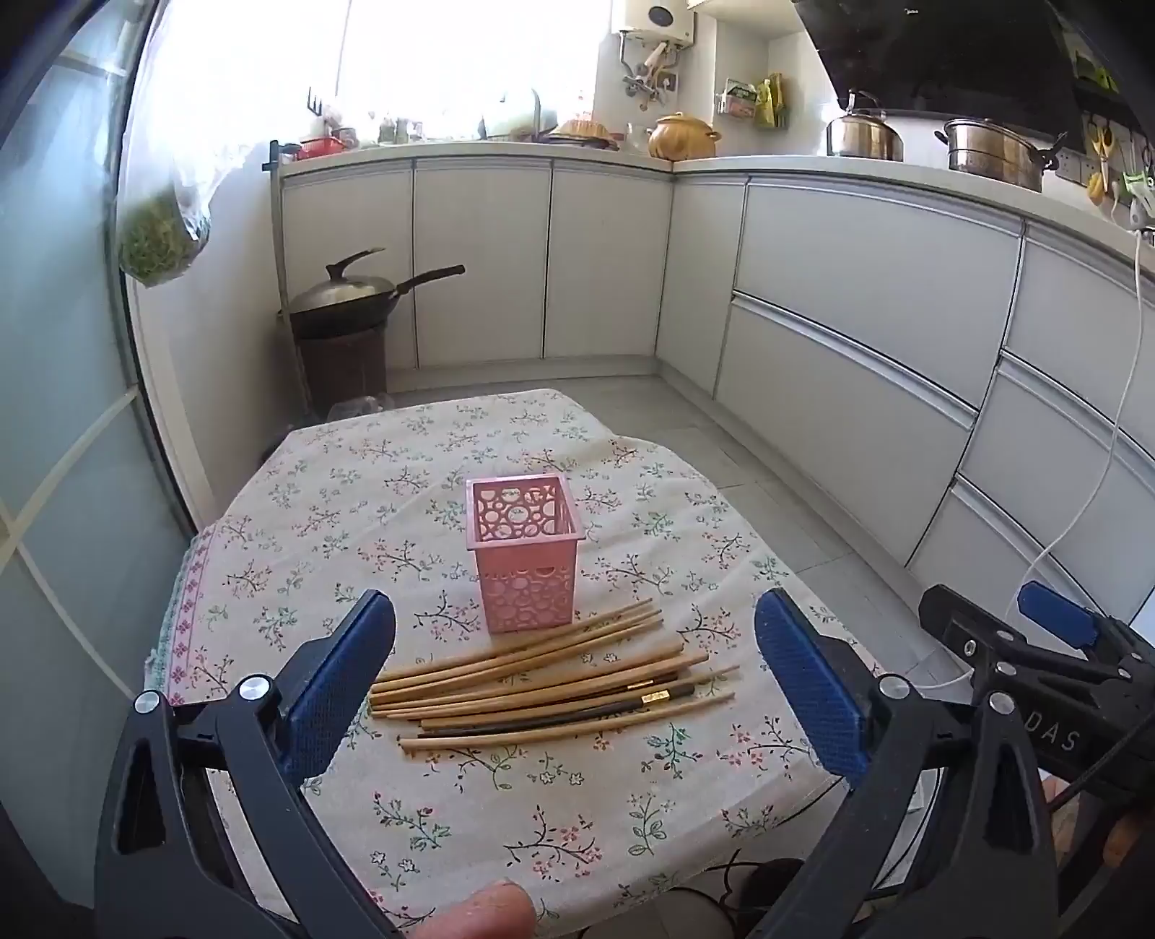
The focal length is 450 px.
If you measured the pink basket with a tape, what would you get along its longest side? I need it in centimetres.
12.0
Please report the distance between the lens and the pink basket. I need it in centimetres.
30.5
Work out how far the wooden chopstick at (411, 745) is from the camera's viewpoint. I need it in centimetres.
24.0
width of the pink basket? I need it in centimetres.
6.7
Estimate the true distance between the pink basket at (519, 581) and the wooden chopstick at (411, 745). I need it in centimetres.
14.1
